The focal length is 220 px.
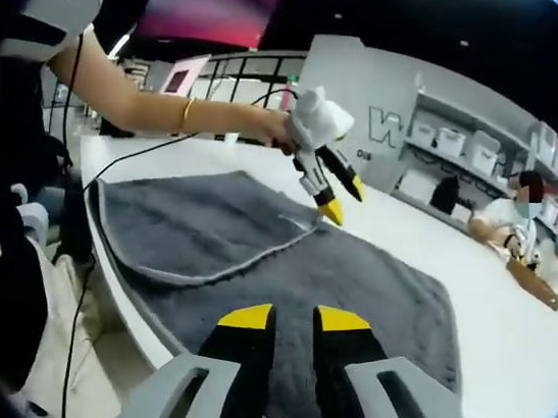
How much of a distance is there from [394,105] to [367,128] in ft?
1.746

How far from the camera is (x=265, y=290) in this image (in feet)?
0.604

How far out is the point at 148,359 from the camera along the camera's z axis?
94mm

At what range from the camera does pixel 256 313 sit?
98 mm

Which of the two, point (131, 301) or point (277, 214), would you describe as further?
point (277, 214)

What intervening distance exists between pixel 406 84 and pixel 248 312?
329.5 cm

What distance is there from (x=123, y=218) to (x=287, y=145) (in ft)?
0.832

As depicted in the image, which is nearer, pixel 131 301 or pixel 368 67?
pixel 131 301

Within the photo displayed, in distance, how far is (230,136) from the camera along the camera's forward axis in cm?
105.3

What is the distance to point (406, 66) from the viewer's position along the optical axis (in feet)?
7.109

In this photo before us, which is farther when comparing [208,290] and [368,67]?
[368,67]

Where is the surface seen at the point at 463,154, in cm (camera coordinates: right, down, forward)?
(191.4, -57.4, 158.5)

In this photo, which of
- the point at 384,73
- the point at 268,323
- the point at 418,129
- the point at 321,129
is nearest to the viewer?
the point at 268,323

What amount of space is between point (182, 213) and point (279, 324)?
18.2 cm

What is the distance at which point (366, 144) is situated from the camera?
2.728 m

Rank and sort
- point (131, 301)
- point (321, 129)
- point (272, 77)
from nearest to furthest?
point (131, 301) → point (321, 129) → point (272, 77)

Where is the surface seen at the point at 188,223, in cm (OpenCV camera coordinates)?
(-10.7, 1.7, 23.9)

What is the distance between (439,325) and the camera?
174 mm

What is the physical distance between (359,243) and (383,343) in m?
0.216

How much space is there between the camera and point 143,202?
0.804 ft

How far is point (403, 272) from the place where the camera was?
10.87 inches

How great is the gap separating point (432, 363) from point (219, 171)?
0.556m

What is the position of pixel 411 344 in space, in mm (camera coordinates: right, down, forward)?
(125, 129, 147)
